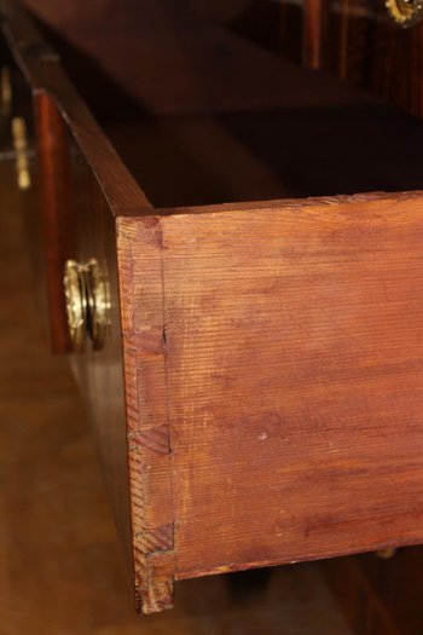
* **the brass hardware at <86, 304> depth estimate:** 105.3 centimeters
